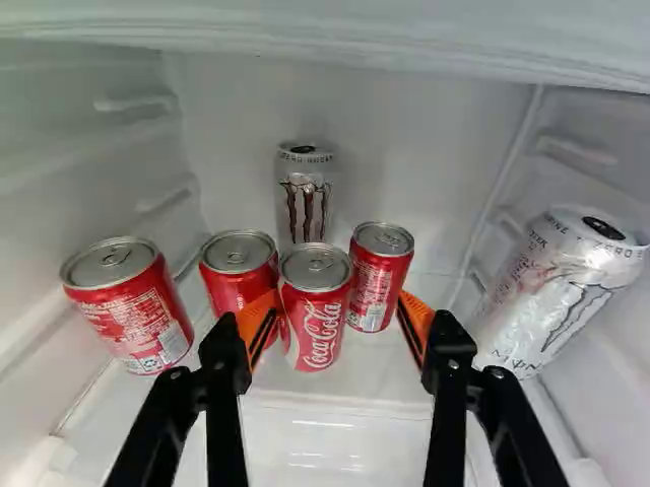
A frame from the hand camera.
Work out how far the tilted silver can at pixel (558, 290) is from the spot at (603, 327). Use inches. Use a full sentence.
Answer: Taking depth into account, the tilted silver can at pixel (558, 290) and the spot at (603, 327) are 2.7 inches apart.
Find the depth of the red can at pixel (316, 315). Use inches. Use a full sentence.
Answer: Measured from the camera, the red can at pixel (316, 315) is 6.8 inches away.
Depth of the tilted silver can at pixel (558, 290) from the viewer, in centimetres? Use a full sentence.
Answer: The estimated depth of the tilted silver can at pixel (558, 290) from the camera is 15.1 centimetres.
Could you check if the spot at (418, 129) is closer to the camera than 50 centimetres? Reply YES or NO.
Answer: YES
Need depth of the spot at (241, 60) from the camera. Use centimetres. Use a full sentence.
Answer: The camera is separated from the spot at (241, 60) by 23.6 centimetres.
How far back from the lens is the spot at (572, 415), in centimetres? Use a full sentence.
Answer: The distance between the lens and the spot at (572, 415) is 18.9 centimetres.
